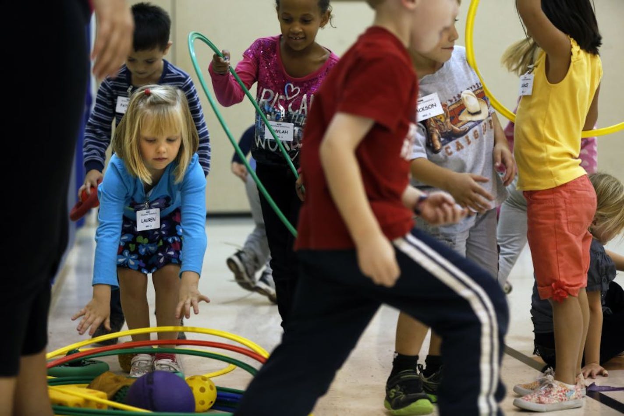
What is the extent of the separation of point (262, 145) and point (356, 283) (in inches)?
106

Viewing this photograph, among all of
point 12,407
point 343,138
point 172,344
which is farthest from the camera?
point 172,344

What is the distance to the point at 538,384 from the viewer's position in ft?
16.6

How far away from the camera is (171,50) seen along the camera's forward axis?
14.0 m

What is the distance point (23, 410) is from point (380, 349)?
3016mm

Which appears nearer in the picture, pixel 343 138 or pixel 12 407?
pixel 343 138

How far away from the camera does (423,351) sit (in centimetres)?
612

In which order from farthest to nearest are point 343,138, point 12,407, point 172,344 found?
point 172,344, point 12,407, point 343,138

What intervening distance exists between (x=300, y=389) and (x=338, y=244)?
36cm

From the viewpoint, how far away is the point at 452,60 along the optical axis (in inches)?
199

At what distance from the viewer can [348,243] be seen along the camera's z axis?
2.87 metres

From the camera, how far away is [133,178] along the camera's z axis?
5.31 m

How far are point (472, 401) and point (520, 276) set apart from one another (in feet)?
22.2

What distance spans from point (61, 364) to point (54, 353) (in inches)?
2.0

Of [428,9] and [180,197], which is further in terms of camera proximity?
[180,197]

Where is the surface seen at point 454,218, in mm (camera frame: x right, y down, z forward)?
(296, 22, 3182)

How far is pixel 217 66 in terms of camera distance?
538 cm

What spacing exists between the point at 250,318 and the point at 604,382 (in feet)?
7.87

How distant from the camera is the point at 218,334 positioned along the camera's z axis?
15.6 ft

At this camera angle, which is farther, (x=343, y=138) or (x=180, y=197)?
(x=180, y=197)

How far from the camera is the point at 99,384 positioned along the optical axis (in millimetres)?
4574

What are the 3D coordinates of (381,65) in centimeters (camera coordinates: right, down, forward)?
(13, -26, 281)

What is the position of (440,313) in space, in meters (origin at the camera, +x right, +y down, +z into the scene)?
(0.25, 0.20, 2.96)
